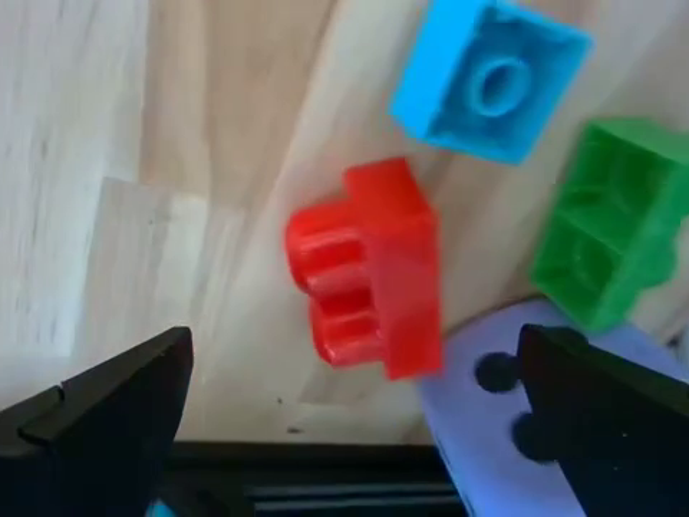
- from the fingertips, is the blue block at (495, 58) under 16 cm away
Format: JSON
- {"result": true}
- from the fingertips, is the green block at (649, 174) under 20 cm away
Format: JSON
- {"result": true}
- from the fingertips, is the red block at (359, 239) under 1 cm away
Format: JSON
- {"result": false}
